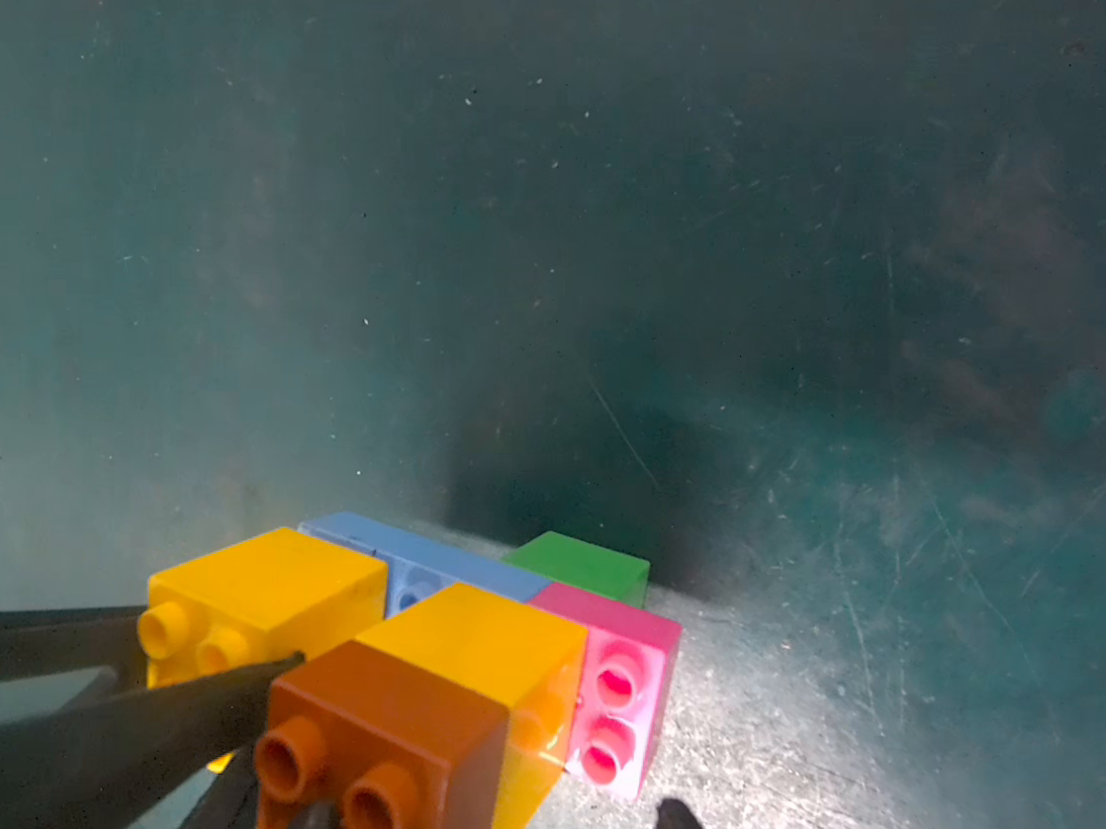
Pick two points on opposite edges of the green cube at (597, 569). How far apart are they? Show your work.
True size: about 3.1 cm
Edges: (523, 546), (646, 585)
Size in the image = sqrt((646 - 523)^2 + (585 - 546)^2) = 129 px
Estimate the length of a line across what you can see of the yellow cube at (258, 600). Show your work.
True size: about 4.4 cm
Edges: (138, 624), (386, 575)
Size in the image = sqrt((386 - 138)^2 + (624 - 575)^2) = 253 px
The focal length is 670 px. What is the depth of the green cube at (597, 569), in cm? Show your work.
Depth = focal length * true size / size in the image = 670 * 3.1 / 129 = 16.1 cm
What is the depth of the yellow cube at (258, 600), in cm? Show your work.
Depth = focal length * true size / size in the image = 670 * 4.4 / 253 = 11.7 cm
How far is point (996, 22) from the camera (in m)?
0.14
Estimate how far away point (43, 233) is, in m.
0.26
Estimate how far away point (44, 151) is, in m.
0.26
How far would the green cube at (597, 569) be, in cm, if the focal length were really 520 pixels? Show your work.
Depth = focal length * true size / size in the image = 520 * 3.1 / 129 = 12.5 cm
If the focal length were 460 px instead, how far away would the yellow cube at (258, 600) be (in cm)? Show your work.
Depth = focal length * true size / size in the image = 460 * 4.4 / 253 = 8.0 cm
